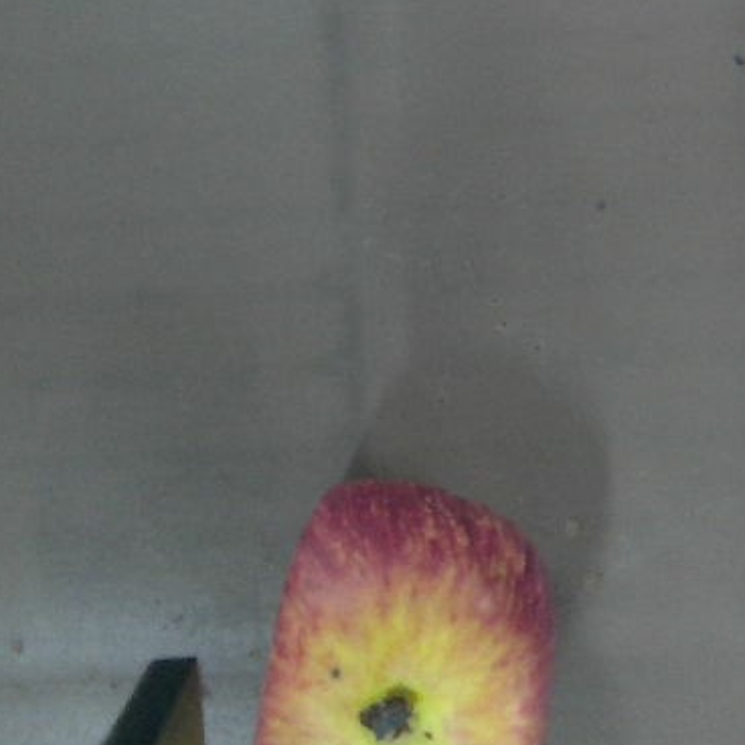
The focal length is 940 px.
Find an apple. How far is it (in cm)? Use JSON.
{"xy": [411, 660], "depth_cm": 16.4}
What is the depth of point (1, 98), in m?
0.22
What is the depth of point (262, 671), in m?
0.22
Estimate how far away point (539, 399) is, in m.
0.22
